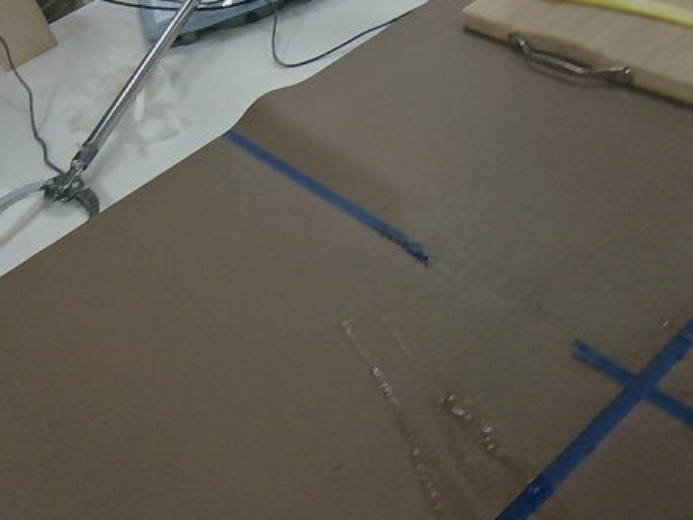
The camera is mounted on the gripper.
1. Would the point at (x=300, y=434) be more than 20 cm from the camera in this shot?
yes
